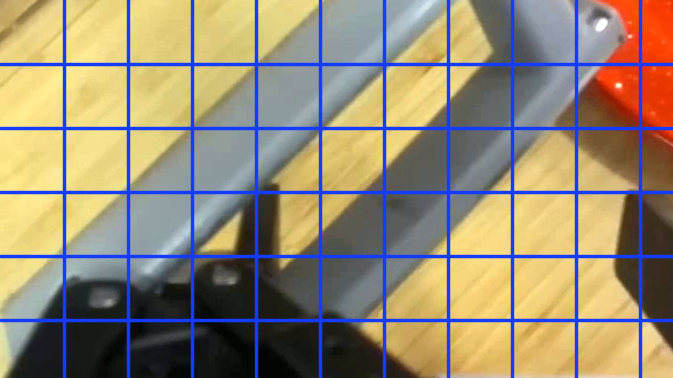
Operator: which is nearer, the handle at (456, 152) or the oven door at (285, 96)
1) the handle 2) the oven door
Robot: 2
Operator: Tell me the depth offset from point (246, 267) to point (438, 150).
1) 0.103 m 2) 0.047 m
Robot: 2
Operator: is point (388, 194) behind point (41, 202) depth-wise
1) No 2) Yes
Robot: 1
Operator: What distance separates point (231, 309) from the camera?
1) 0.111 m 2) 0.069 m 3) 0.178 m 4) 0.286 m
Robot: 1
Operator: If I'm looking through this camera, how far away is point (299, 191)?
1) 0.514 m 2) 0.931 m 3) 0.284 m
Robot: 3
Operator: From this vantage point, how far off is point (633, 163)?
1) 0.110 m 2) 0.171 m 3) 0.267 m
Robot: 3
